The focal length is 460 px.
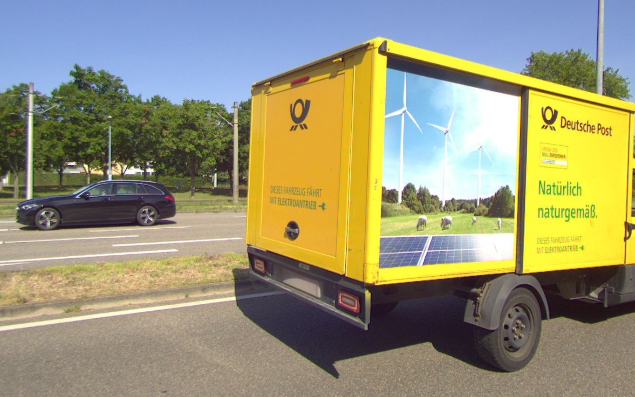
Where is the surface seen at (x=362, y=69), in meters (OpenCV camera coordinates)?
(0.28, -0.77, 2.82)

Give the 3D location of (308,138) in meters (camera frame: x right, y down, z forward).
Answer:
(-0.05, -0.33, 2.63)

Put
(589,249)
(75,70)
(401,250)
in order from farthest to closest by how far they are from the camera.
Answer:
1. (75,70)
2. (589,249)
3. (401,250)

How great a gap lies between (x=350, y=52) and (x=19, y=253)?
25.6 ft

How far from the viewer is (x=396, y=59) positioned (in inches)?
113

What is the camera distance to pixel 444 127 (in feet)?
10.4

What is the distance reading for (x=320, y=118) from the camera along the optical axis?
266cm

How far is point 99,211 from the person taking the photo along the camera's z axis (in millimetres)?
13691

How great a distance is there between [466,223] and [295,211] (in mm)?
1401

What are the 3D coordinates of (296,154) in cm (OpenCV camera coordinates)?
(-12, -24, 259)

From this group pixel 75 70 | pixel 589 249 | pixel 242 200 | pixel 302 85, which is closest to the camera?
pixel 242 200

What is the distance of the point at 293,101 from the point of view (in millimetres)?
2557

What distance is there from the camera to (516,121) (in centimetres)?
364

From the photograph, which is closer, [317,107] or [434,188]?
[317,107]

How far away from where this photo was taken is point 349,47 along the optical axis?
265cm

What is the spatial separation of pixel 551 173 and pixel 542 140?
0.29 meters

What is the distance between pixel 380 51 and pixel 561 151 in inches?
83.6

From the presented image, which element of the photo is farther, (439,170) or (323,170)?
(439,170)

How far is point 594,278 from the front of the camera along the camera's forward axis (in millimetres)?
4466

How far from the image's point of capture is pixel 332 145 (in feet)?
8.91

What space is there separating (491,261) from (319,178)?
1611 millimetres

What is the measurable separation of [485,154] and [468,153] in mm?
189

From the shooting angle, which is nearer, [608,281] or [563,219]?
[563,219]
